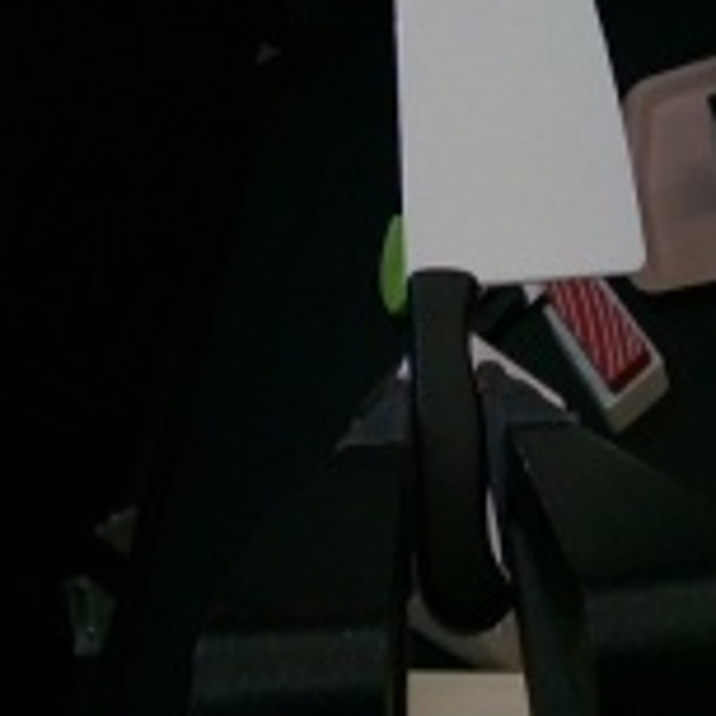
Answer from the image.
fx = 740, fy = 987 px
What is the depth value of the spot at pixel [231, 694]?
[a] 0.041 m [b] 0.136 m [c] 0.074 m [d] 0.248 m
c
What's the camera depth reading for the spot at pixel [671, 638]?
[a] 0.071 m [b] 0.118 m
a
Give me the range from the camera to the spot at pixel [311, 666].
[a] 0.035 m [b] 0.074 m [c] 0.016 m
b
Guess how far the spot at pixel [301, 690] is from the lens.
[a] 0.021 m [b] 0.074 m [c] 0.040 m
b
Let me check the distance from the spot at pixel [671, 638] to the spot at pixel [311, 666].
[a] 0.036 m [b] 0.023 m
a
